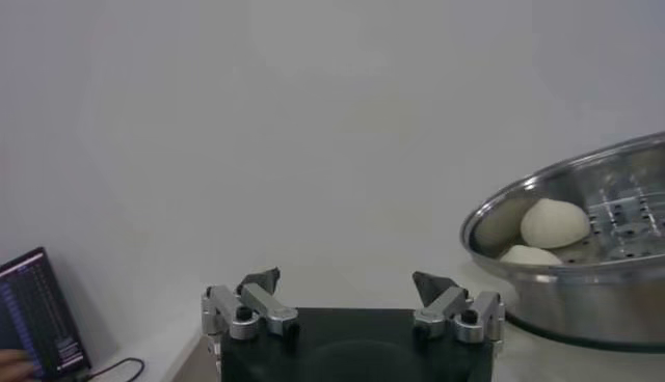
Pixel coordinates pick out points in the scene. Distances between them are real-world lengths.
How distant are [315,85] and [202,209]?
0.32 metres

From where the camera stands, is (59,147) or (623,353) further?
(59,147)

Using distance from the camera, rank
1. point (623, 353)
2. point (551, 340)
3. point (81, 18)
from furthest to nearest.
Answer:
point (81, 18), point (551, 340), point (623, 353)

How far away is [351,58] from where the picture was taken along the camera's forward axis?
0.63m

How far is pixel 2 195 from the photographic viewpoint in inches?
25.89

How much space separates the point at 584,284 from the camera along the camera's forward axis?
0.832ft

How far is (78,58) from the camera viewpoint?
0.62 m

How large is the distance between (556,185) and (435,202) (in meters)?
0.23

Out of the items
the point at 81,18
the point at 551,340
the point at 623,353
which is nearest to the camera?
the point at 623,353

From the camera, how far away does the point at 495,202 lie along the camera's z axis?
463mm

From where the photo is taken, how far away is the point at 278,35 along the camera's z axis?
0.62 metres

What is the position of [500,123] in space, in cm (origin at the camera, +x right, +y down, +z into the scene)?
(31.7, -13.2, 64.8)

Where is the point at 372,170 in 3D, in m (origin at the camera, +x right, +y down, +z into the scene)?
(0.074, -0.042, 0.658)

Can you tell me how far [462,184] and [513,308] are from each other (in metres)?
0.37

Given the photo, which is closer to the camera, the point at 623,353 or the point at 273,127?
the point at 623,353

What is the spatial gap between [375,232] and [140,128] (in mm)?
491

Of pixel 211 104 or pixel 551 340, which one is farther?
pixel 211 104

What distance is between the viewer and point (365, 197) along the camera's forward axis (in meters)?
0.66

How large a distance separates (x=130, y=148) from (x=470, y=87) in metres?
0.65

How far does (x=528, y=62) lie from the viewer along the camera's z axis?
63.2cm

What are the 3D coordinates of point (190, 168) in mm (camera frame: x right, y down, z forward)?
(-275, -45, 652)

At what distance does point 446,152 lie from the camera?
0.66 m

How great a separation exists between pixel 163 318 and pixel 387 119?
59.3 centimetres
